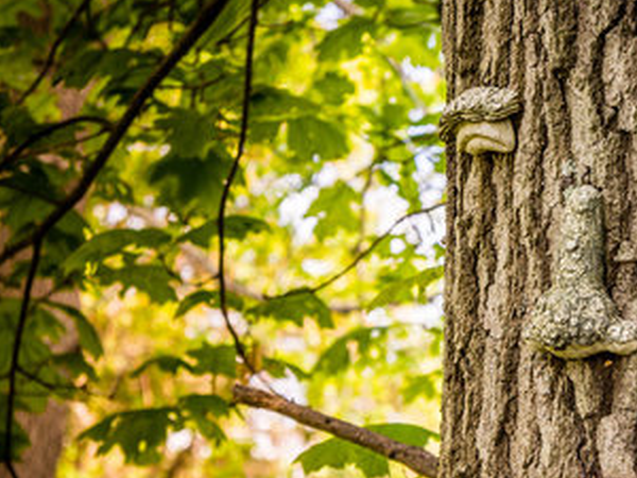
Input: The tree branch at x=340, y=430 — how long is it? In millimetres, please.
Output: Around 169 millimetres
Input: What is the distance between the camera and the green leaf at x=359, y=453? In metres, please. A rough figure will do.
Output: Around 1.08 metres
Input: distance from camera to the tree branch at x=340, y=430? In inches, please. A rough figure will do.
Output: Around 37 inches
